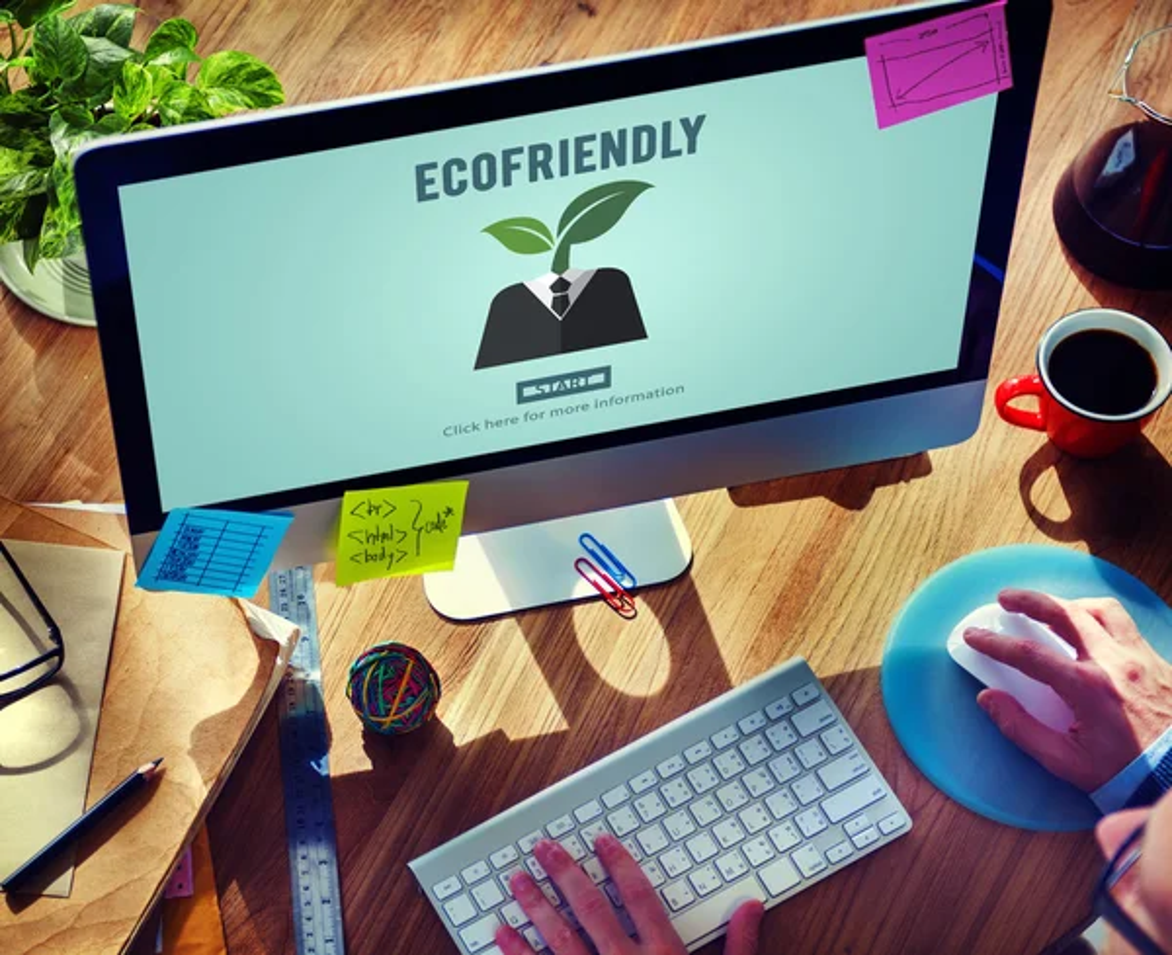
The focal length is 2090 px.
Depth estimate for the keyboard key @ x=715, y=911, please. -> 1.22m
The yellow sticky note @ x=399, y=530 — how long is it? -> 0.08m
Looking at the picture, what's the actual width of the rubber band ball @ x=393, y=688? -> 0.06m
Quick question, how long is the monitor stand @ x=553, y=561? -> 0.17m
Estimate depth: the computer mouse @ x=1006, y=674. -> 1.28m
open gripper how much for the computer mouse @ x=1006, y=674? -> 0.05m
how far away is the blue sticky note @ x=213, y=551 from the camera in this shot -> 1.16m
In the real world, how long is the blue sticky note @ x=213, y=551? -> 0.08m
